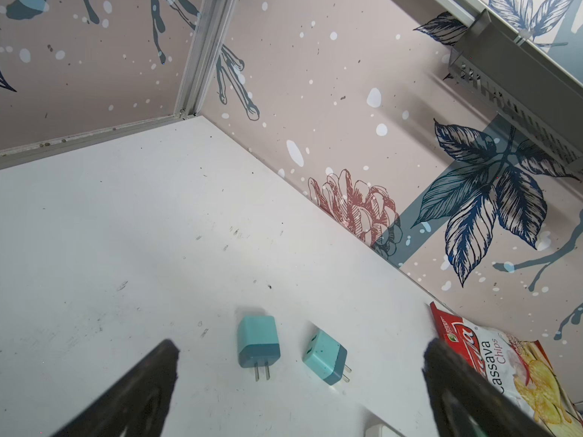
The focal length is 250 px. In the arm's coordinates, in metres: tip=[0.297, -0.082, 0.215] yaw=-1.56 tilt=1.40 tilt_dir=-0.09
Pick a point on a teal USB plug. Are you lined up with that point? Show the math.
Teal USB plug: pixel (259, 348)
Where the gripper would land if lowered straight down: below the picture
Error right in the picture ~ 0.064 m
Error up in the picture ~ 0.084 m
Picture right, in the arm's axes = (cos(yaw), sin(yaw)) = (cos(-1.56), sin(-1.56)) = (0.011, -1.000)
Picture up, in the arm's axes = (-sin(yaw), cos(yaw)) = (1.000, 0.011)
Move = error right * picture right + error up * picture up = 0.064 * (0.011, -1.000) + 0.084 * (1.000, 0.011) = (0.085, -0.063) m
Goal = tip + move = (0.297, -0.082) + (0.085, -0.063) = (0.382, -0.145) m
Length of the move = sqrt(0.085**2 + (-0.063)**2) = 0.106 m
Lined up (within 0.02 m)? 0.106 >= 0.02, so no
